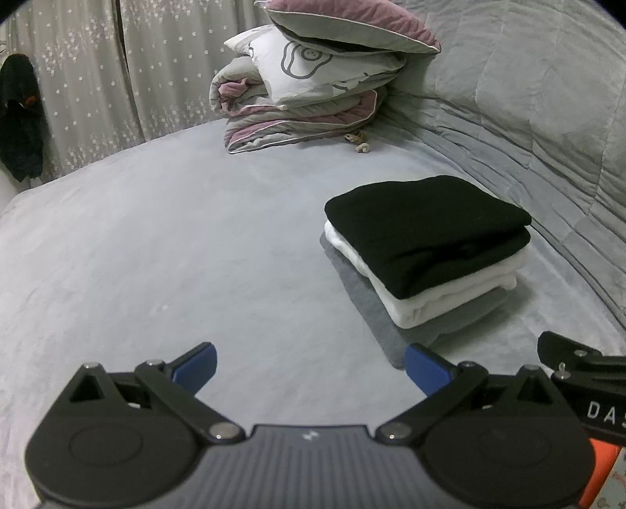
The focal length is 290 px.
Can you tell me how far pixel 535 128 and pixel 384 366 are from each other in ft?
1.49

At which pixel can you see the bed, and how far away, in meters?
[157,255], 0.407 meters

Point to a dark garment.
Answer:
[20, 121]

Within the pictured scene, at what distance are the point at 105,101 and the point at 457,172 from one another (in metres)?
1.65

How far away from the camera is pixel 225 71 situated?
63.6 cm

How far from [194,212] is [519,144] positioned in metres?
0.60

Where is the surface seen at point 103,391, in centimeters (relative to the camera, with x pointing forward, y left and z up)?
(6.5, 6.0, -3.3)

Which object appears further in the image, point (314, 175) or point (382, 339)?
point (314, 175)

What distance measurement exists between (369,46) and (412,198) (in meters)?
0.55

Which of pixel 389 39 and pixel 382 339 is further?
pixel 389 39

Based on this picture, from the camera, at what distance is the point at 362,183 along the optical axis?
1.665ft

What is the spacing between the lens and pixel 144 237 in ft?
1.48

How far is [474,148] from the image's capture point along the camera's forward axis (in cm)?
48.8

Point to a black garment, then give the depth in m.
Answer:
(427,231), 0.254 m

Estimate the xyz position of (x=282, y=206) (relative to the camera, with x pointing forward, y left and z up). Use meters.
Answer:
(0.478, 0.046, 0.116)

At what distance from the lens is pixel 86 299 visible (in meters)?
0.34

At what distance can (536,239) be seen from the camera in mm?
340

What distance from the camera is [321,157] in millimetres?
634

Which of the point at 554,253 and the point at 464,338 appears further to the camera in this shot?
the point at 554,253

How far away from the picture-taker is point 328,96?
0.61 metres
